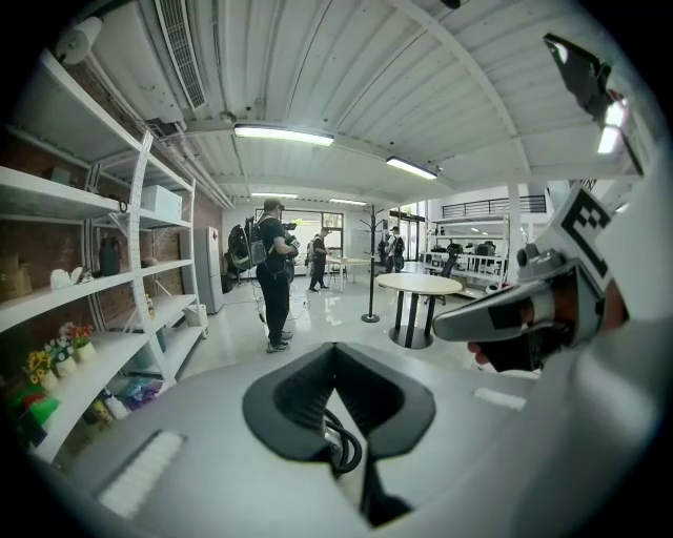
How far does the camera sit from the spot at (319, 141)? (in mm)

1657 mm

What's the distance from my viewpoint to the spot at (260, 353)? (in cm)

150.6 cm

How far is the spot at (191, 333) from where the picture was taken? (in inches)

55.4 in

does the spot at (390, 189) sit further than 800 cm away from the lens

no

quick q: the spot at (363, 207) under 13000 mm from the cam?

yes

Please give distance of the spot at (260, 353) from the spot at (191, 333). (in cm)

88.0 cm

